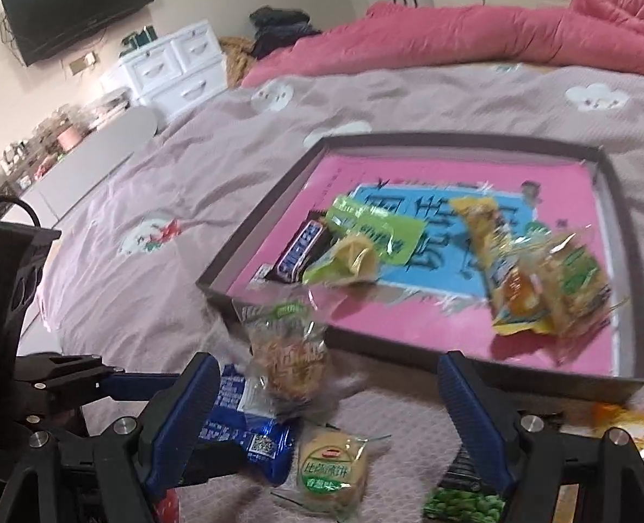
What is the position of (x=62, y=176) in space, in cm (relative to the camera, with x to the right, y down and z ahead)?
(-100.8, -33.0, 97.5)

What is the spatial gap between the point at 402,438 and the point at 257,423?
0.078 meters

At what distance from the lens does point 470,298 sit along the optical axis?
0.194 meters

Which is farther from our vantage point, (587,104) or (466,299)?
(587,104)

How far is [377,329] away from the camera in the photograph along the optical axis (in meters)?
0.203

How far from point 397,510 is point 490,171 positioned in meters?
0.279

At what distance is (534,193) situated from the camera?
236mm

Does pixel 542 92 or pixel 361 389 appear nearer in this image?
pixel 361 389

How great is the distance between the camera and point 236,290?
0.267 m

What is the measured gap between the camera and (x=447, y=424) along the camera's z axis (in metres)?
0.150

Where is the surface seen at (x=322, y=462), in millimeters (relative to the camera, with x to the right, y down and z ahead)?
(0, 94, 136)

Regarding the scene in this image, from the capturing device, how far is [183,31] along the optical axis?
4.019ft

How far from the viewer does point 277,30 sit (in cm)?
172.0

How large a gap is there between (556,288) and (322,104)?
45.3 centimetres

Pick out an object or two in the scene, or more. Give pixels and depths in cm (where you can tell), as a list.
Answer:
- orange packet [639,430]
- wall TV [79,3]
- round cake [332,471]: 13.0 cm
- green pea packet [465,503]: 10.7 cm
- pink quilt [607,22]

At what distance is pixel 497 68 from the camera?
1.340 feet

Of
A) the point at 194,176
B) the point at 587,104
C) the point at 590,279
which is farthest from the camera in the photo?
the point at 194,176

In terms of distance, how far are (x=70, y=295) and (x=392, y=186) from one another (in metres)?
0.435
